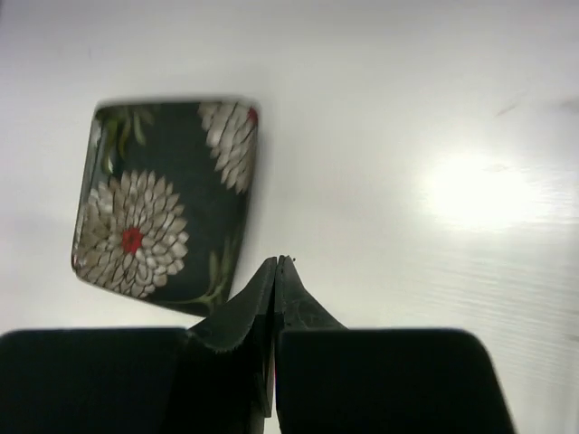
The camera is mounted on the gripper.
the spot at pixel x=371, y=215 depth from viewpoint: 305 mm.
estimated depth of the spot at pixel x=430, y=391: 30 mm.
true distance the spot at pixel x=529, y=162 to the spot at pixel x=38, y=136: 527 mm.
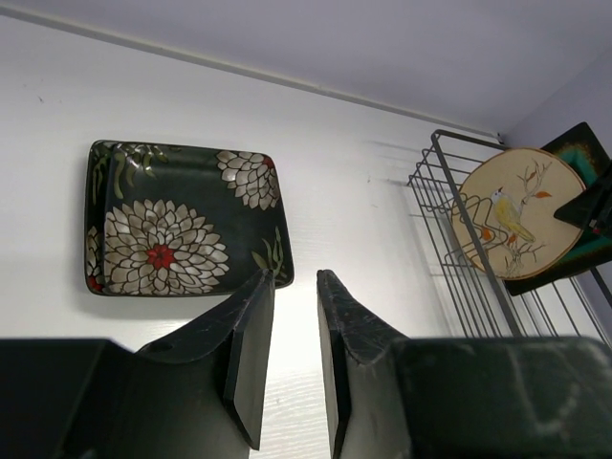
the spot at pixel x=45, y=301 depth from viewpoint: 333 mm.
estimated depth of the spot at pixel x=320, y=265: 489 mm.
true distance the spot at pixel x=45, y=301 to the spot at pixel x=474, y=114: 895 mm.
